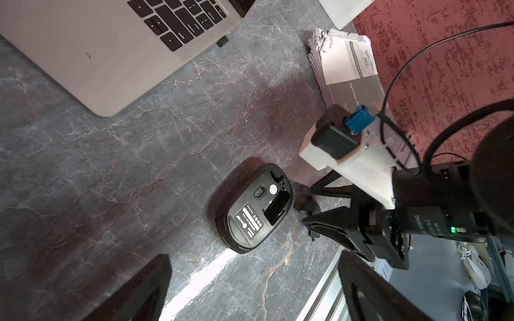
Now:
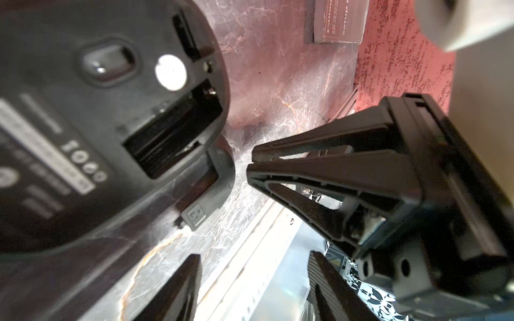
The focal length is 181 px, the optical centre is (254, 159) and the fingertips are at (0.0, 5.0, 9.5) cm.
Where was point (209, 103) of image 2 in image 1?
[285, 194]
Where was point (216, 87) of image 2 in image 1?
[286, 187]
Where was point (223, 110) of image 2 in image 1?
[290, 195]
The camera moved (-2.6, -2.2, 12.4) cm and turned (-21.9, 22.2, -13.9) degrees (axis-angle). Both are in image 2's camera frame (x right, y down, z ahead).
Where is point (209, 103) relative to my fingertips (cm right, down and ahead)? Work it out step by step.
In image 1: (285, 194)
Lens distortion: small, but non-square pixels can throw off triangulation
Estimated depth ≈ 7.8 cm
Right of the camera = (x - centre x) * depth / focal length = (209 - 254) * 7.8 / 181 = -1.9 cm
Down from the camera = (y - centre y) * depth / focal length = (103 - 159) * 7.8 / 181 = -2.4 cm
From the fingertips = (right, down, depth) - fingertips = (-1.9, -2.4, 7.8) - (0.0, 5.0, 9.5) = (-1.9, -7.4, -1.7) cm
Between the fingers? no
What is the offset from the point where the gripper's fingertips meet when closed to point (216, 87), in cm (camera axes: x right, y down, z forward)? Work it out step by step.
In image 1: (286, 187)
Lens distortion: small, but non-square pixels can throw off triangulation
Estimated depth ≈ 7.6 cm
Right of the camera = (x - centre x) * depth / focal length = (216 - 254) * 7.6 / 181 = -1.6 cm
Down from the camera = (y - centre y) * depth / focal length = (87 - 159) * 7.6 / 181 = -3.0 cm
From the fingertips = (right, down, depth) - fingertips = (-1.6, -3.0, 7.6) - (0.0, 5.0, 9.5) = (-1.6, -8.0, -1.9) cm
Between the fingers? no
